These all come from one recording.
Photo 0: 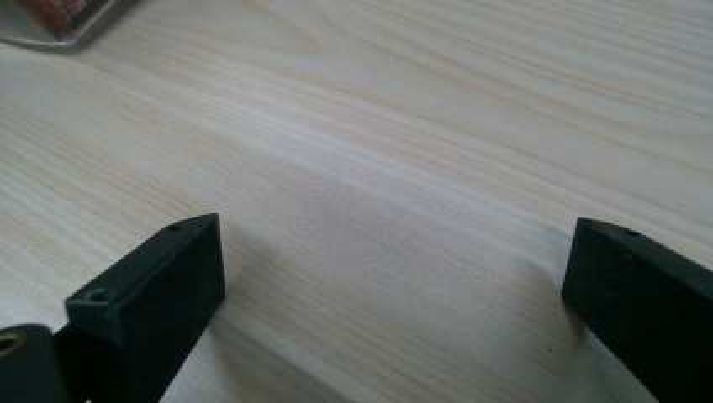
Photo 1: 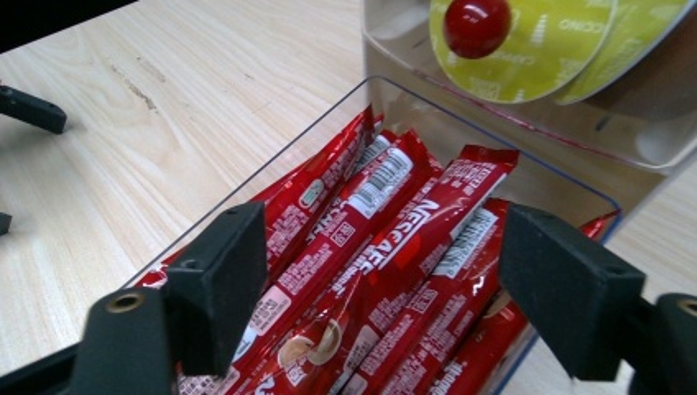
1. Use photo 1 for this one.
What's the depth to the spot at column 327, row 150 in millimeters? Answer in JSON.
{"estimate_mm": 154}
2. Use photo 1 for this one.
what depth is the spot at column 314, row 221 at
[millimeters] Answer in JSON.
{"estimate_mm": 148}
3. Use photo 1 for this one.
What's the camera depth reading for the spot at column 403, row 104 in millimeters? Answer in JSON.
{"estimate_mm": 170}
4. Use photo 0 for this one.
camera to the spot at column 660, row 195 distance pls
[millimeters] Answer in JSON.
{"estimate_mm": 111}
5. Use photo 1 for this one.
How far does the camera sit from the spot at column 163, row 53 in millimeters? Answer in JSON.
{"estimate_mm": 346}
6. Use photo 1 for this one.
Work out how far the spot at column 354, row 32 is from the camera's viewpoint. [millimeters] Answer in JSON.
{"estimate_mm": 349}
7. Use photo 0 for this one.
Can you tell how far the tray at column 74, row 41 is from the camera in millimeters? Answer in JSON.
{"estimate_mm": 136}
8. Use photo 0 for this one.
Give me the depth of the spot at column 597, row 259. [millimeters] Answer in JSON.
{"estimate_mm": 74}
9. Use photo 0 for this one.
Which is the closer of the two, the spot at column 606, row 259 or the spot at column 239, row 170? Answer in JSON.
{"estimate": "spot at column 606, row 259"}
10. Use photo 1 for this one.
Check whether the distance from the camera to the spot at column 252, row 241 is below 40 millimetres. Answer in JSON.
{"estimate": false}
